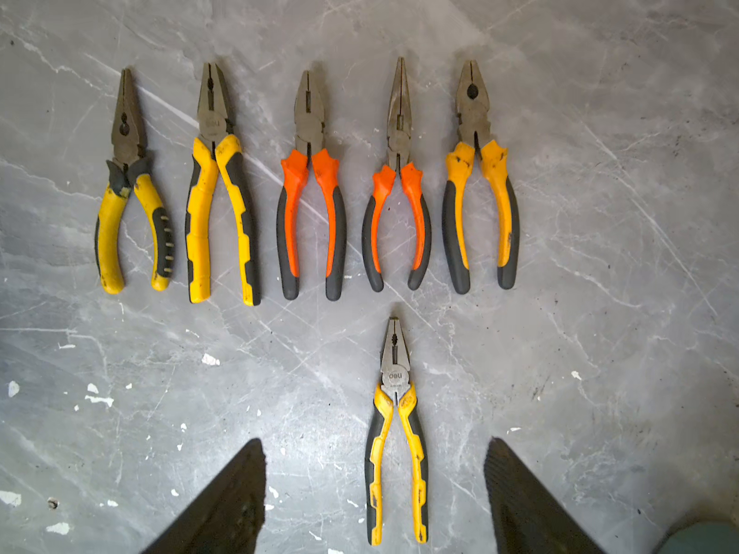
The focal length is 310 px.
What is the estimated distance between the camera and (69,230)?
0.842 ft

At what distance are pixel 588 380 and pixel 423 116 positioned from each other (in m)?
0.249

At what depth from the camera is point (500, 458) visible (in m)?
0.083

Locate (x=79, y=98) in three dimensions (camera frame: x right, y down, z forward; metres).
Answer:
(-0.236, -0.135, 0.253)

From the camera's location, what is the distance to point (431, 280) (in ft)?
0.856

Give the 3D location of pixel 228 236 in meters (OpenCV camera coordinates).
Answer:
(-0.116, -0.032, 0.258)

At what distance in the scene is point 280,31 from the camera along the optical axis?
25.2 centimetres

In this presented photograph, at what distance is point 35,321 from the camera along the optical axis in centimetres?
25.9

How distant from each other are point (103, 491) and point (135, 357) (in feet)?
0.370

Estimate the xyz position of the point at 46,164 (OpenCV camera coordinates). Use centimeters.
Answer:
(-26.4, -8.6, 25.4)

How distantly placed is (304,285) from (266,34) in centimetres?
19.2

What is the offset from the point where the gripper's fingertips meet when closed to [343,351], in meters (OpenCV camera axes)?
(-0.022, 0.008, 0.168)

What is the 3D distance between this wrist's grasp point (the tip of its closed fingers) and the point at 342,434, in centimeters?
18.8

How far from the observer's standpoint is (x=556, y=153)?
0.845ft

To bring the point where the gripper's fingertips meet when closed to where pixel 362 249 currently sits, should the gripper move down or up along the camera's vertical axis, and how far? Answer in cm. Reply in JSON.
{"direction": "up", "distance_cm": 7.1}

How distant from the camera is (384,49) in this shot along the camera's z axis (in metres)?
0.254

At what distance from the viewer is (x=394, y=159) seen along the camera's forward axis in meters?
0.241

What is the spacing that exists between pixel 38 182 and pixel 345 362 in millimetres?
288

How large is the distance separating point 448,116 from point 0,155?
36.6cm

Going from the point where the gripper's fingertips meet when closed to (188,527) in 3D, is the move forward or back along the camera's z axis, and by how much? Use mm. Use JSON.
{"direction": "back", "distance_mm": 33}

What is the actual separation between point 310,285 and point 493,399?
179mm

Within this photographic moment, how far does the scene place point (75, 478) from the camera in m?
0.265
